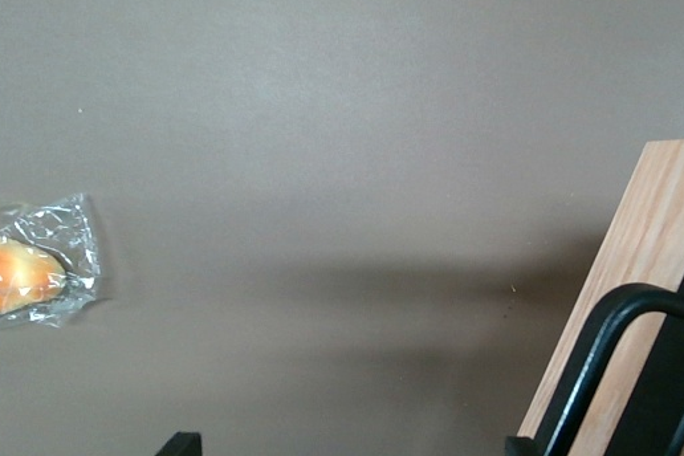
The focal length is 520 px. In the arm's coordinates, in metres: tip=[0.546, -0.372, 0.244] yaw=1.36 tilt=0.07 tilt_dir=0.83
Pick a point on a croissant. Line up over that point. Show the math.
Croissant: pixel (7, 275)
Spot straight below the gripper: (351, 258)
Gap right in the picture ≈ -0.241 m
Gap up in the picture ≈ 0.000 m
Picture right, in the arm's axes = (cos(yaw), sin(yaw)) = (cos(1.36), sin(1.36)) = (0.209, 0.978)
Picture up, in the arm's axes = (-sin(yaw), cos(yaw)) = (-0.978, 0.209)
Move = gap right × picture right + gap up × picture up = -0.241 × (0.209, 0.978) + 0.000 × (-0.978, 0.209) = (-0.050, -0.236) m
New position = tip + move = (0.546, -0.372) + (-0.050, -0.236) = (0.496, -0.608) m
Length of the move = √((-0.050)² + (-0.236)²) = 0.241 m
Lined up already (within 0.02 m)? 0.241 ≥ 0.02, so no
